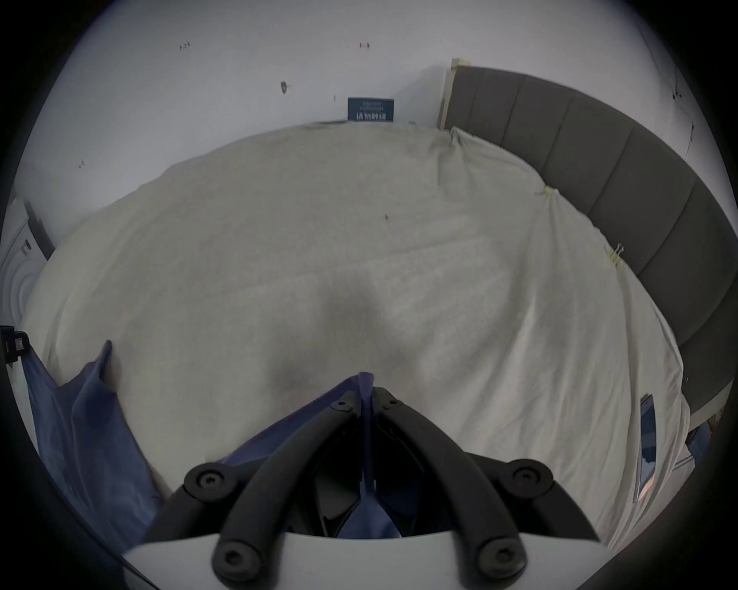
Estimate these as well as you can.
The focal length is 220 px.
**farther from camera: the spot at (215, 226) than the spot at (400, 322)? Write 1 for yes and 0 for no.**
1

**Give an estimate of the distance between the spot at (215, 226) and the spot at (400, 322).**
25.6 centimetres.

**Taking depth into account, what's the distance between the spot at (290, 146) and the spot at (228, 179)?**
18.9 centimetres.

**Who's closer to the camera, the spot at (228, 179) or the spot at (290, 146)?**
The spot at (228, 179).

**From the camera's point of view, how much farther is the spot at (523, 214) than the spot at (416, 293)?**
9.2 centimetres.

**distance camera the spot at (292, 456)**
5.2 centimetres.

**Calculate the distance from the spot at (523, 214) to the spot at (292, 456).**
39.4 centimetres.

